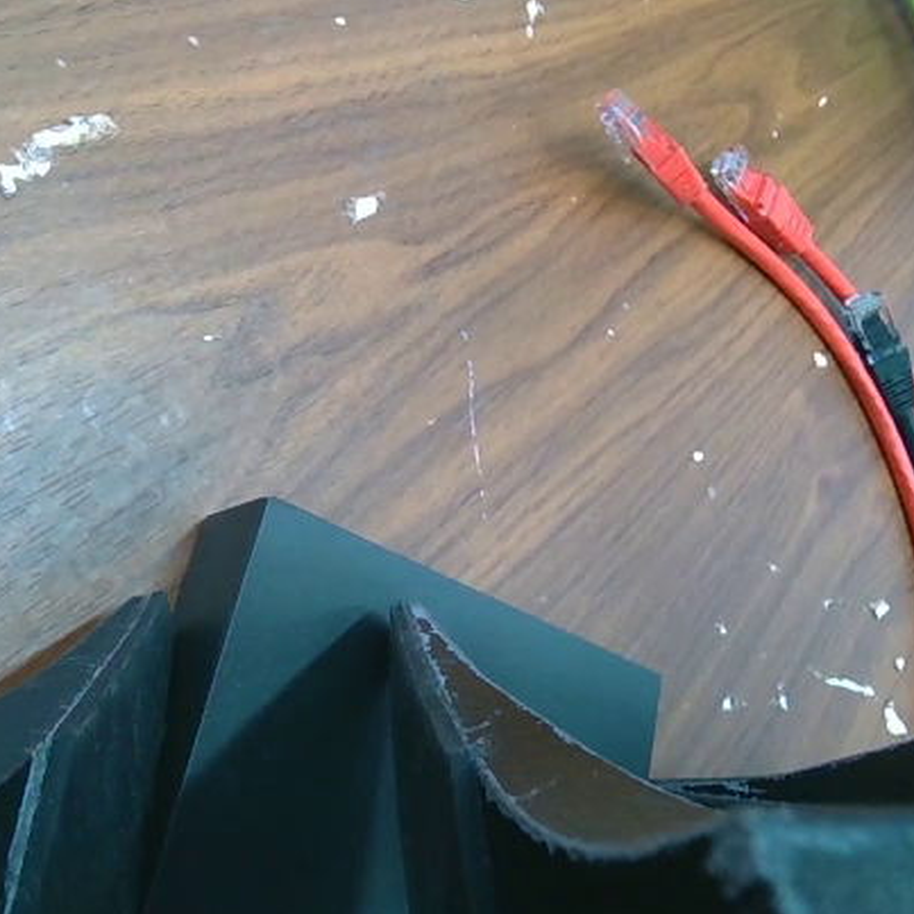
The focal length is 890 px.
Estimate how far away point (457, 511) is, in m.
0.197
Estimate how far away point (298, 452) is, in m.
0.178
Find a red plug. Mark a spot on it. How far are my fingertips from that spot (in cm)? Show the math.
Where the fingertips would meet: at (278, 623), depth ≈ 14.8 cm
Red plug: at (633, 130), depth ≈ 23.9 cm
Ahead = object depth - fingertip depth = 23.9 - 14.8 = 9.1 cm
Right of the fingertips ≈ 9.2 cm
Down from the fingertips ≈ -11.9 cm
Total distance = √(ahead² + right² + down²) = √(9.1² + 9.2² + (-11.9)²) = 17.6 cm
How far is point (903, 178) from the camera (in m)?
0.354
